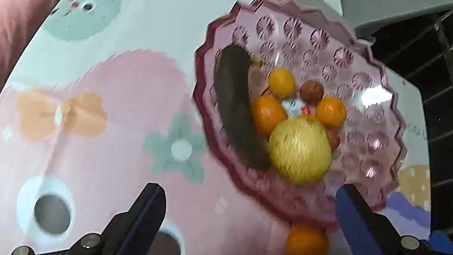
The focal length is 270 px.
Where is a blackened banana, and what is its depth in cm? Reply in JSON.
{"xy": [237, 110], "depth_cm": 22.3}
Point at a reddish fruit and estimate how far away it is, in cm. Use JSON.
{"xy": [312, 91], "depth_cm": 33.0}
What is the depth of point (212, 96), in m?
0.232
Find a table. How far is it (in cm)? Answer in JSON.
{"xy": [110, 93], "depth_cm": 26.0}
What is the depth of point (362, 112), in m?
0.347
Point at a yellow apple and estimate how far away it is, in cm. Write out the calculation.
Pixel: (301, 149)
Edges: (296, 116), (304, 185)
Size in the image = sqrt((304 - 296)^2 + (185 - 116)^2) = 69 px
Physical size: about 6.3 cm
Distance = focal length * physical size / size in the image = 270 * 6.3 / 69 = 24.7 cm
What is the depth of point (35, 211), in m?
0.186
